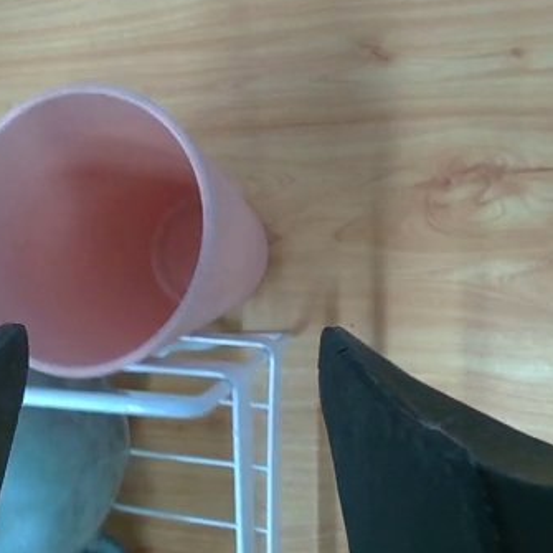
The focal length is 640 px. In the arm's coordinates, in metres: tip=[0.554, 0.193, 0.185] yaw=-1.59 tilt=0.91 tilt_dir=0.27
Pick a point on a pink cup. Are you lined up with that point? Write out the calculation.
Pink cup: pixel (101, 236)
Going straight down, the gripper lands at: (298, 300)
Gap right in the image ~ -0.073 m
Gap up in the image ~ 0.029 m
Image right, in the arm's axes = (cos(yaw), sin(yaw)) = (cos(-1.59), sin(-1.59)) = (-0.019, -1.000)
Image up, in the arm's axes = (-sin(yaw), cos(yaw)) = (1.000, -0.019)
Move = gap right * image right + gap up * image up = -0.073 * (-0.019, -1.000) + 0.029 * (1.000, -0.019) = (0.030, 0.072) m
Target = tip + move = (0.554, 0.193) + (0.030, 0.072) = (0.584, 0.265) m
Distance to move = sqrt(0.030**2 + 0.072**2) = 0.078 m
Lined up (within 0.02 m)? 0.078 >= 0.02, so no
